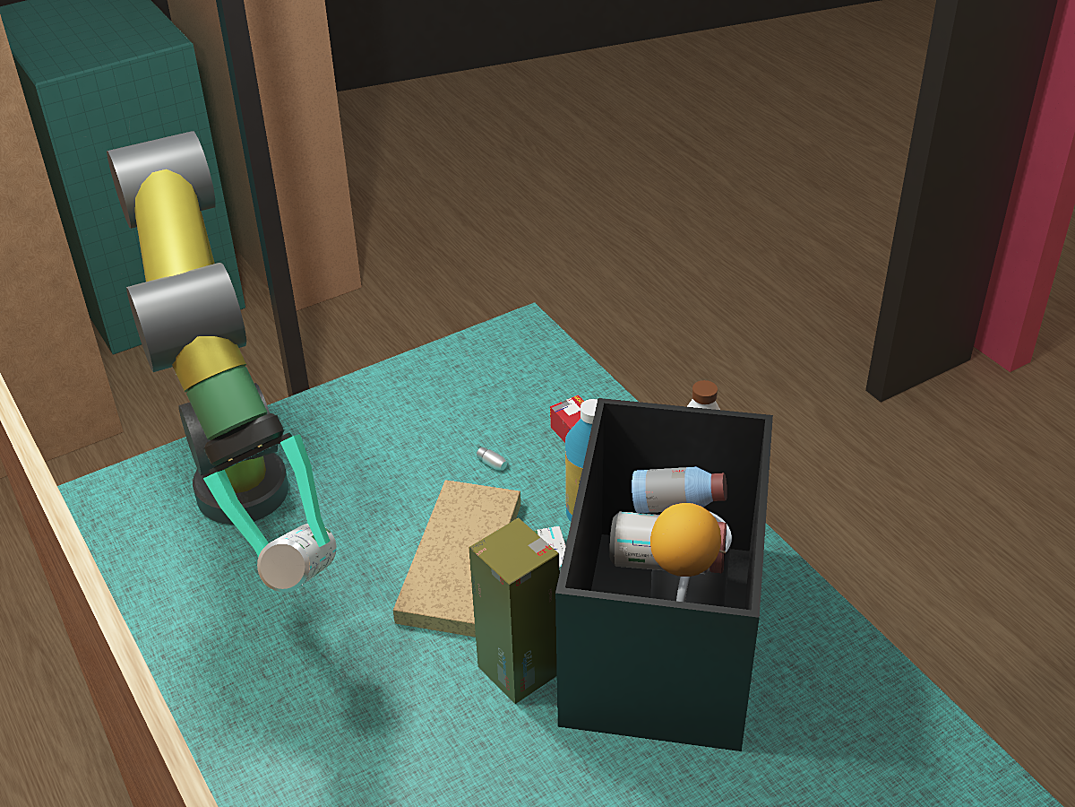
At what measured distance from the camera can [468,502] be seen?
1713mm

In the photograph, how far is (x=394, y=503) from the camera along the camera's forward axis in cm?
175.1

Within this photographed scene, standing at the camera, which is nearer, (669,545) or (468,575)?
(669,545)

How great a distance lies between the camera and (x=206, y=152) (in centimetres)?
321.0

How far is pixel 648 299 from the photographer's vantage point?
3.519m

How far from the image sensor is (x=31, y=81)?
2.921m

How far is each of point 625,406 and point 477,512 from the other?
265 millimetres

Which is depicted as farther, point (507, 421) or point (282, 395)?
point (282, 395)

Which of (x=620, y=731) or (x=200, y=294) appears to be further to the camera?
(x=620, y=731)

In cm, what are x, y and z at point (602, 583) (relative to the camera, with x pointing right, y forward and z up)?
(7.8, 163.6, -21.7)

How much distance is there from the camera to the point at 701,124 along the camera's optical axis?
420.4cm

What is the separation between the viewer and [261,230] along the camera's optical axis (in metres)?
2.774

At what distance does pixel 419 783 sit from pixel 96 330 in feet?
7.686

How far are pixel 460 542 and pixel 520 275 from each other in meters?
2.018

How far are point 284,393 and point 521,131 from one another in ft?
4.457

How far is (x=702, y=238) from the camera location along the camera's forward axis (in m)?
3.727

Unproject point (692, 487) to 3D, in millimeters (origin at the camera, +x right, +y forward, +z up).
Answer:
(168, 1467, -91)
